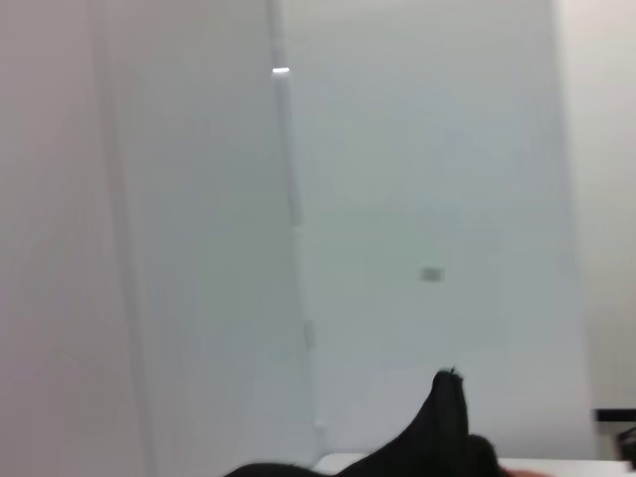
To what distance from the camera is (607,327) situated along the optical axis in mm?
1761

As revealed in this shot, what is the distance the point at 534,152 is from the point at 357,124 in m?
0.256

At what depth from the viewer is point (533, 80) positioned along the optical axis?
33.50 inches

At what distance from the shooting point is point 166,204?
2.121 ft

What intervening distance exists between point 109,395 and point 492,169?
23.64 inches

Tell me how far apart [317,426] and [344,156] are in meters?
0.431

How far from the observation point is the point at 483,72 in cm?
86.6

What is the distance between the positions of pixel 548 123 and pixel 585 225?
3.285ft

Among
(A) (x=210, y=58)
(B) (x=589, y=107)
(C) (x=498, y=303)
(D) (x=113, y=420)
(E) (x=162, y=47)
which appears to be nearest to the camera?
(D) (x=113, y=420)

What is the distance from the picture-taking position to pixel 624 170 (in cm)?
167.4

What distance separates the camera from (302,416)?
36.76 inches

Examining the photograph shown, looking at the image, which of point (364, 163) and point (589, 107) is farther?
point (589, 107)

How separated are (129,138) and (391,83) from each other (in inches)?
17.45

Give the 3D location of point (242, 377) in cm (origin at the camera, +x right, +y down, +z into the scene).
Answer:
(-8.8, 17.5, 78.0)

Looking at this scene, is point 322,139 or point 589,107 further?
point 589,107

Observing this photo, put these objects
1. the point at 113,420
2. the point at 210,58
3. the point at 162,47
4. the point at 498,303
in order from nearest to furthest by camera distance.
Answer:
the point at 113,420 → the point at 162,47 → the point at 210,58 → the point at 498,303

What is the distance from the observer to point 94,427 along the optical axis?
0.520m

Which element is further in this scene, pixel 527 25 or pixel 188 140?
pixel 527 25

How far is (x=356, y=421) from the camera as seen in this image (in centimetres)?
95.8

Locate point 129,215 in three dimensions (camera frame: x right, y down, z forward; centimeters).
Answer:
(-17.6, -2.5, 58.8)

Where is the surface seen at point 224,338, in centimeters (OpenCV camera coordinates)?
(-10.6, 11.8, 73.6)

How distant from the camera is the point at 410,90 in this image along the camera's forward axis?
0.893 m

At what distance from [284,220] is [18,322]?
506 millimetres
